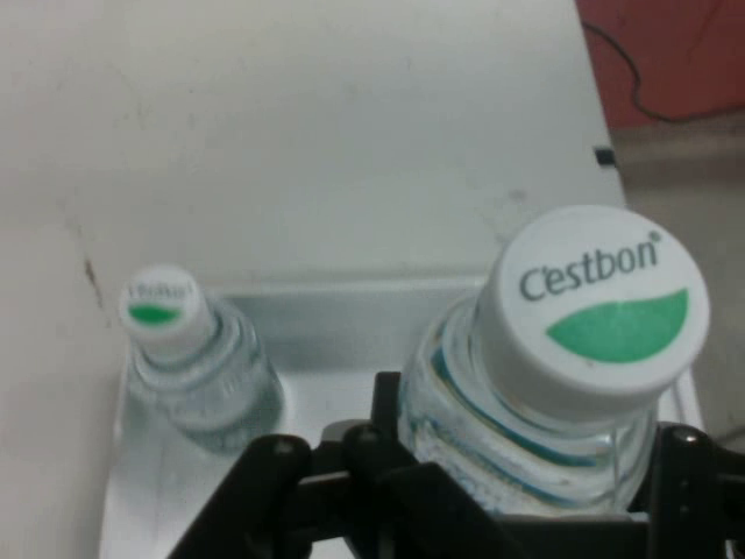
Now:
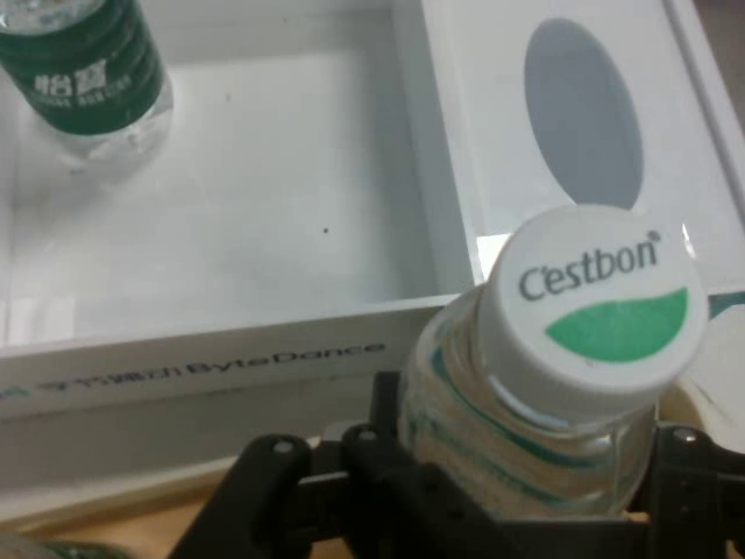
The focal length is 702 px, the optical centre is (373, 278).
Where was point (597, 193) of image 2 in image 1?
out of view
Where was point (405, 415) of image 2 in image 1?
moved
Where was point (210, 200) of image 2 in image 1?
hidden
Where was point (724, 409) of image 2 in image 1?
out of view
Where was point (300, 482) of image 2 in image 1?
on the gripper
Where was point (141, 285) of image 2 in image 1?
out of view
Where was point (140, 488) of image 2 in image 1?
out of view
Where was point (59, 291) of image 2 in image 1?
out of view
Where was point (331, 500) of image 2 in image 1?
moved
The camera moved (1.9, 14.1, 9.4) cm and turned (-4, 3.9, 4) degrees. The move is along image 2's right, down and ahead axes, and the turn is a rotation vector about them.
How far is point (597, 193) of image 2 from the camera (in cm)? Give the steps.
In image 1: out of view, so can't triangulate
Depth: about 25.4 cm
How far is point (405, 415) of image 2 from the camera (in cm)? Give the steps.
In image 1: it moved, so can't triangulate
Depth: about 14.5 cm
